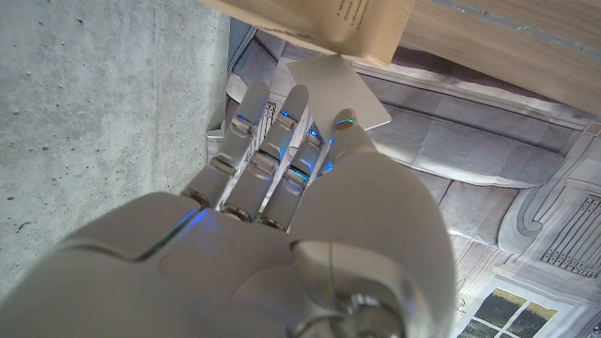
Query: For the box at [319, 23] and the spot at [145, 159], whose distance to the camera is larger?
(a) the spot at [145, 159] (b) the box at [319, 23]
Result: (a) the spot at [145, 159]
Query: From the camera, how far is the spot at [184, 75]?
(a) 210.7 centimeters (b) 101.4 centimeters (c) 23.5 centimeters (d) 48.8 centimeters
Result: (d) 48.8 centimeters
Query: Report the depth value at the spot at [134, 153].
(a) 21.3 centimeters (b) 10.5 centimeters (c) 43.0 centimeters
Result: (c) 43.0 centimeters
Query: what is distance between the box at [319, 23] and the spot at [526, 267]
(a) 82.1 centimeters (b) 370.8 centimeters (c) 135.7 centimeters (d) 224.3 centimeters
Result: (a) 82.1 centimeters
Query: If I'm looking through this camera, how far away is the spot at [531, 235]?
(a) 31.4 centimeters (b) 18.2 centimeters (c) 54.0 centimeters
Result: (c) 54.0 centimeters
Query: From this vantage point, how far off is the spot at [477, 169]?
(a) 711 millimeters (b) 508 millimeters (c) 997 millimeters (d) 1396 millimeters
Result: (b) 508 millimeters
